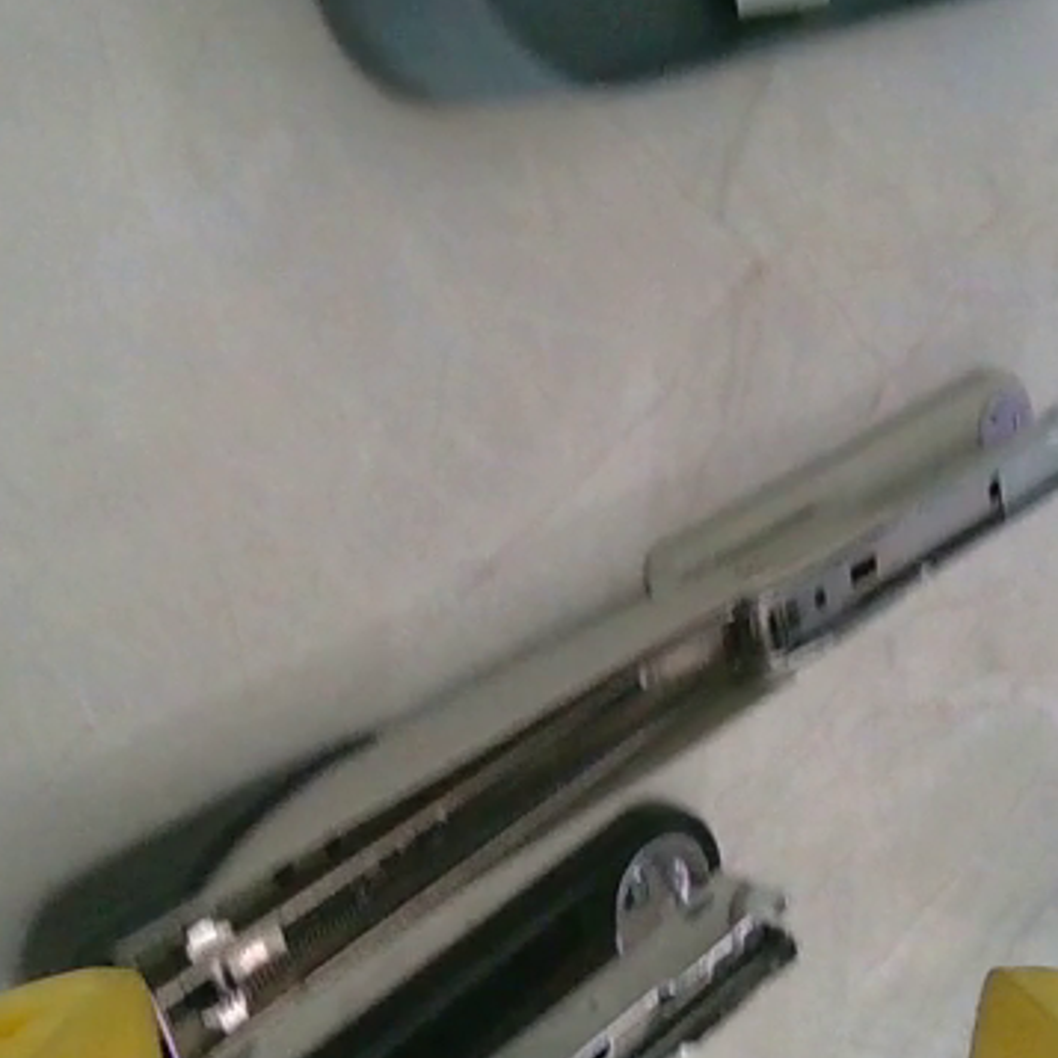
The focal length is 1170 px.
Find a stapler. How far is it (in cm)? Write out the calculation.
Position in the image: (437, 1003)
Edges: (510, 664), (714, 1022)
Apparent size = sqrt((714 - 510)^2 + (1022 - 664)^2) = 412 px
Real size: about 7.8 cm
Distance from the camera = focal length * real size / apparent size = 1170 * 7.8 / 412 = 22.2 cm
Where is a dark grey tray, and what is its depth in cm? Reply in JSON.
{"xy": [463, 7], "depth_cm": 15.3}
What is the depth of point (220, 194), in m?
0.172
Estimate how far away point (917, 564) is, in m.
0.259
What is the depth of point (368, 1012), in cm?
20.1
